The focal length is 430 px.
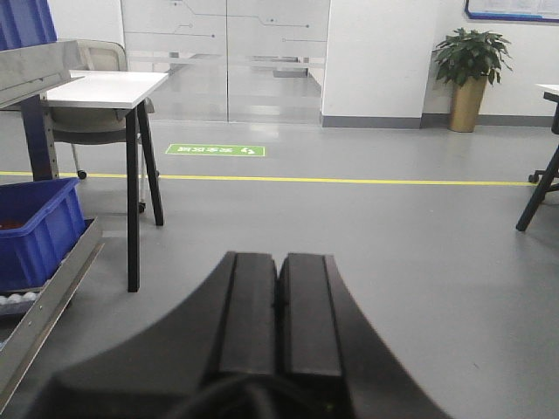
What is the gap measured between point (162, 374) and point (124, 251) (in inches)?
78.53

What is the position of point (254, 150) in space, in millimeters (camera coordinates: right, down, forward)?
(-117, -317, 3422)

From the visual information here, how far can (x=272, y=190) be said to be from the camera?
265.2 centimetres

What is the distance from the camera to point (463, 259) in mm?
1963

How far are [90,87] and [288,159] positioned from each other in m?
1.82

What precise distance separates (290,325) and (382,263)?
75.47 inches

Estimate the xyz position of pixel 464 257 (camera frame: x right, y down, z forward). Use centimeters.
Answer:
(88.8, 30.8, 198.0)

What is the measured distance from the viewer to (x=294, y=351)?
0.254 ft

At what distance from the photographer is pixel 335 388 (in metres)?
0.07

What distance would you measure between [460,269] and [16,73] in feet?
5.83

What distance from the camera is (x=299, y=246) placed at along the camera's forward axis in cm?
203.0

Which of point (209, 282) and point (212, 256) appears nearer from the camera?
point (209, 282)

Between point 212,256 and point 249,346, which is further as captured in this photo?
point 212,256

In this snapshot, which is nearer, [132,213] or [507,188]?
[132,213]

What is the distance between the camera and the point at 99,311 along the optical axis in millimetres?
1535

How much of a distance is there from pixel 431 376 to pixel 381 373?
143.5cm

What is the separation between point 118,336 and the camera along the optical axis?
4.720ft

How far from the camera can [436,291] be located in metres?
1.73

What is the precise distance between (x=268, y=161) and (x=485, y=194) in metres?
1.45

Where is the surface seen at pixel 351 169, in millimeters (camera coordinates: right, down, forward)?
(586, -148, 3072)

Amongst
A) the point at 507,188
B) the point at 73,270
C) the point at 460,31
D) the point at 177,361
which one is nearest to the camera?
the point at 177,361

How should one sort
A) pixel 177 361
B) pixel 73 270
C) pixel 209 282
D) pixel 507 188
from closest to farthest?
pixel 177 361 < pixel 209 282 < pixel 73 270 < pixel 507 188

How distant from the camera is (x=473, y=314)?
5.248 ft
